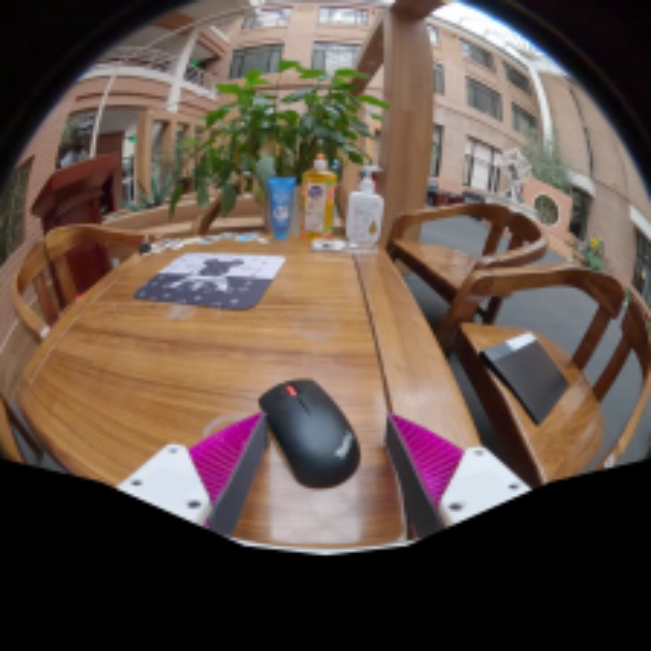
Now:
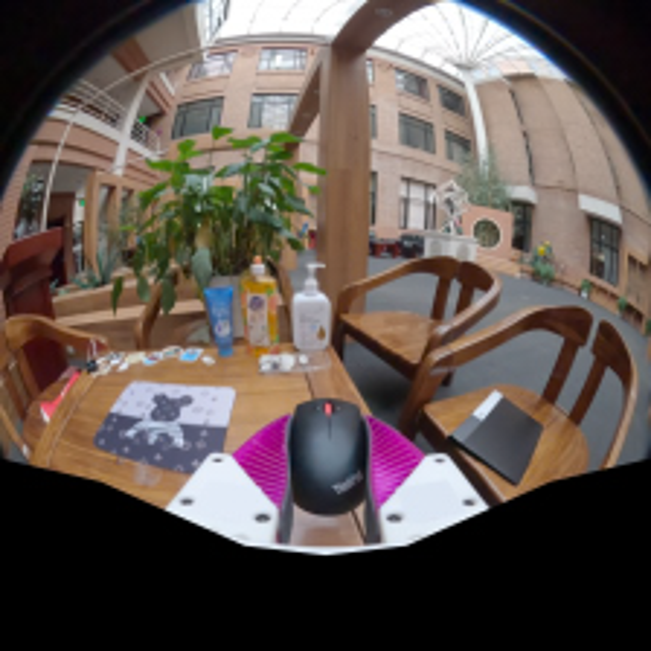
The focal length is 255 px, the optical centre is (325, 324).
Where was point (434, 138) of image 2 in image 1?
[501, 106]
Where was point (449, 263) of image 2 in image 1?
[503, 212]
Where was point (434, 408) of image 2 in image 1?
[469, 327]
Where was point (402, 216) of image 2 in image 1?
[466, 174]
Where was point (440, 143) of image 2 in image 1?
[507, 113]
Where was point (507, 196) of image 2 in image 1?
[568, 179]
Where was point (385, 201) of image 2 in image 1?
[449, 156]
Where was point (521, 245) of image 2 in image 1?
[577, 232]
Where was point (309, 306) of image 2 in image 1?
[364, 200]
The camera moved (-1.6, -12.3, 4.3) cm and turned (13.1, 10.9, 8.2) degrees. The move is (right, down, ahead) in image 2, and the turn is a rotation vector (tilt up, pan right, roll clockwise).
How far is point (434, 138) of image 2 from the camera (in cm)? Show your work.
Match in image 1: (501, 106)
Lens distortion: too large to triangulate
Depth by eye ~ 569.2 cm
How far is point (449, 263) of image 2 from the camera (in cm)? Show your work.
Match in image 1: (503, 212)
Lens distortion: too large to triangulate
Depth by eye ~ 126.3 cm
